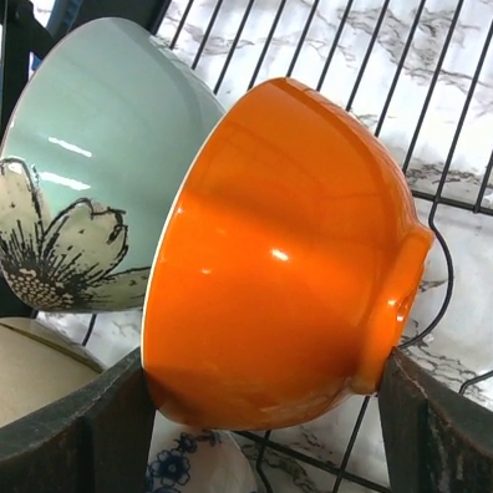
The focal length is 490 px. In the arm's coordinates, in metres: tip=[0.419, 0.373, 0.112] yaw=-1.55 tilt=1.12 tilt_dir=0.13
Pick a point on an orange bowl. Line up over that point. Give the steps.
Orange bowl: pixel (294, 248)
Where the gripper would land: (272, 360)
Offset right in the image ≈ 0.017 m
Offset up in the image ≈ 0.021 m
Image right, in the arm's axes = (cos(yaw), sin(yaw)) = (cos(-1.55), sin(-1.55)) = (0.021, -1.000)
Image up, in the arm's axes = (-sin(yaw), cos(yaw)) = (1.000, 0.021)
Move = offset right * image right + offset up * image up = 0.017 * (0.021, -1.000) + 0.021 * (1.000, 0.021) = (0.021, -0.017) m
New position = tip + move = (0.419, 0.373) + (0.021, -0.017) = (0.440, 0.356) m
Length of the move = sqrt(0.021^2 + (-0.017)^2) = 0.027 m
Lined up before the move (within 0.02 m)? 0.027 >= 0.02, so no
